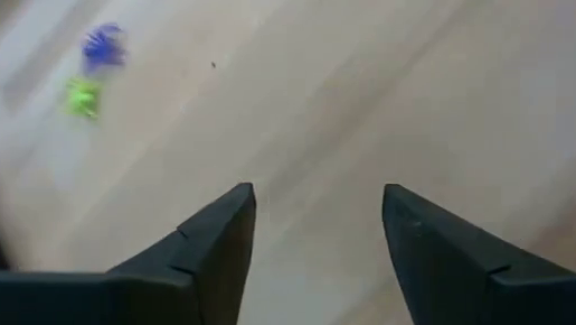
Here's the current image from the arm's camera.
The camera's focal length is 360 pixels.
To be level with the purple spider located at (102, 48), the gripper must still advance 12 centimeters.
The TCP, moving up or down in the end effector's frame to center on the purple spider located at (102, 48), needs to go 3 centimeters up.
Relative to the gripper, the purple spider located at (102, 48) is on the left.
